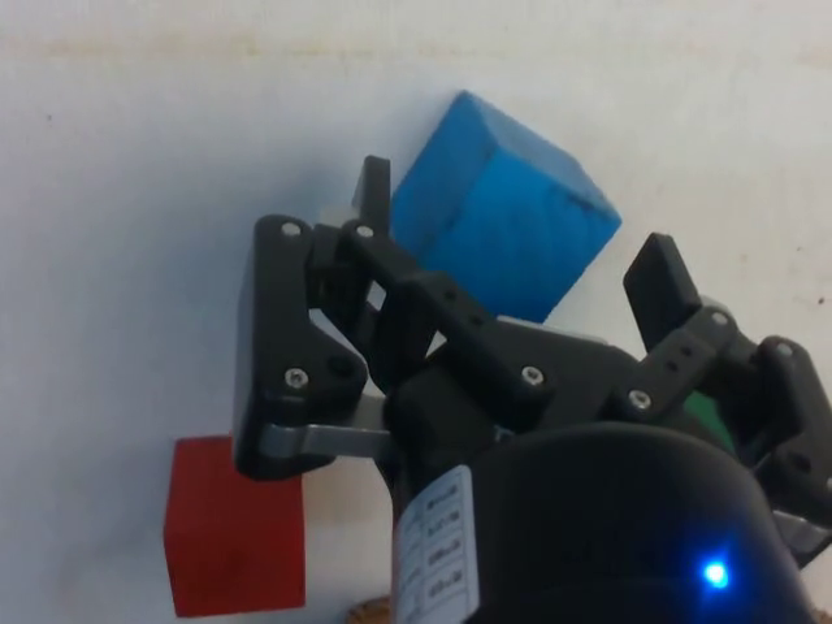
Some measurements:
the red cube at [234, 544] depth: 28.6 centimeters
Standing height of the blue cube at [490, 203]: 5.8 centimeters
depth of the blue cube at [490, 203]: 21.9 centimeters
